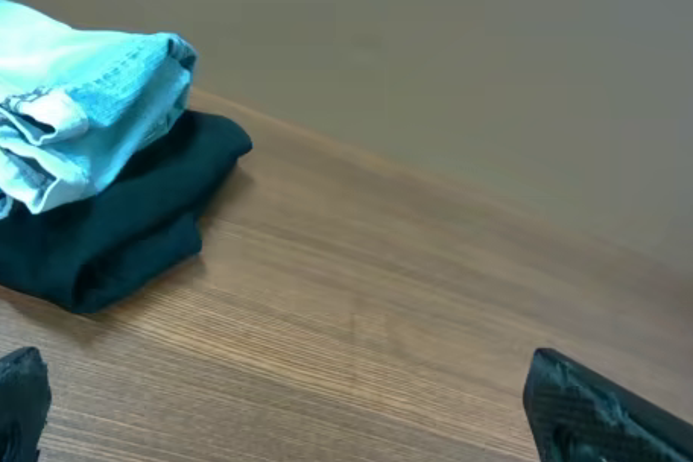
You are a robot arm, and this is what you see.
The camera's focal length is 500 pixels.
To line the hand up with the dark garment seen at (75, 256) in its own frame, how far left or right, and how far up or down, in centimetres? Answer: 11.7 left; 7.3 down
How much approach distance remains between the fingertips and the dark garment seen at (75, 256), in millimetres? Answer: 155
